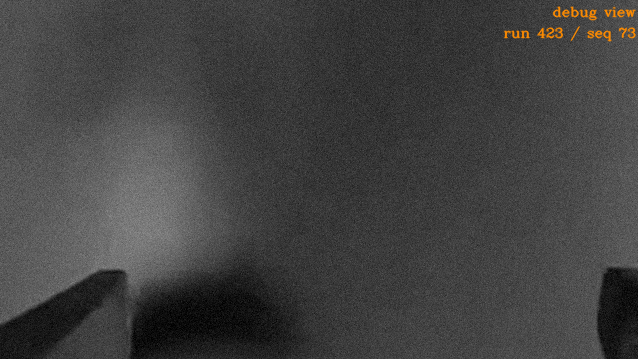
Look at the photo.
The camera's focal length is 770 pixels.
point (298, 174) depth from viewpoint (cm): 23.7
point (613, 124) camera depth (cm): 25.4
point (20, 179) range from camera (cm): 22.1
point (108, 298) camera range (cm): 9.4
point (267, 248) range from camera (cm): 24.1
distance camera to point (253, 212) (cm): 23.7
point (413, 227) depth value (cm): 24.9
